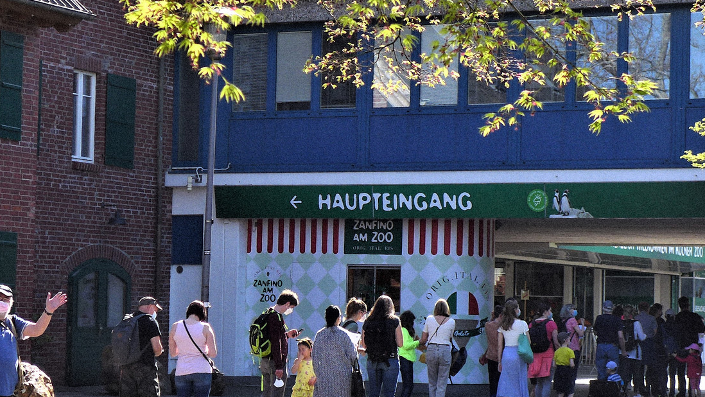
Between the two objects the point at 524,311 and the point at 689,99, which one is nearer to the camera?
the point at 689,99

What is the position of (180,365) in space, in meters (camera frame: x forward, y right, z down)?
(13.73, -1.74, 1.69)

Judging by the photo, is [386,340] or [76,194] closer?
[386,340]

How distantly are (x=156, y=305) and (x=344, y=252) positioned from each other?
12420 millimetres

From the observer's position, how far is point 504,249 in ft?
96.8

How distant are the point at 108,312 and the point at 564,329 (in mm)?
8378

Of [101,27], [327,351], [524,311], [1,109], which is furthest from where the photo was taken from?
[524,311]

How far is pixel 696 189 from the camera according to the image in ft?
75.0

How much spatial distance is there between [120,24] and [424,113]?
19.1 ft

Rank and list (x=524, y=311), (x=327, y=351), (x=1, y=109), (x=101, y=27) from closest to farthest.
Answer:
(x=327, y=351)
(x=1, y=109)
(x=101, y=27)
(x=524, y=311)

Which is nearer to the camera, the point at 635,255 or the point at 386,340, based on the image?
the point at 386,340

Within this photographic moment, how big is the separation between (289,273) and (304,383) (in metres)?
11.4

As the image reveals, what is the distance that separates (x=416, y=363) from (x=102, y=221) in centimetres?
634

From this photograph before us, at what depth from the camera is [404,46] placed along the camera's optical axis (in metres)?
11.4

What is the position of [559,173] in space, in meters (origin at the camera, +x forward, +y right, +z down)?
(23.81, 3.61, -0.44)

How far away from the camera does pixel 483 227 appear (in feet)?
84.1

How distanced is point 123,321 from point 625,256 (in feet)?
88.1

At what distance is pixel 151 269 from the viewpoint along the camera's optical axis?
2616 centimetres

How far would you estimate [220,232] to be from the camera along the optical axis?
88.0 ft

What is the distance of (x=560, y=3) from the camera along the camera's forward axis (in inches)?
406

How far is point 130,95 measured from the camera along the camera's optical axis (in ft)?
83.1

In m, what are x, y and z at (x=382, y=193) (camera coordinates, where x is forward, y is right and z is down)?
(25.25, 0.55, -0.09)

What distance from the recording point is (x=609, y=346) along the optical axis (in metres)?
20.9
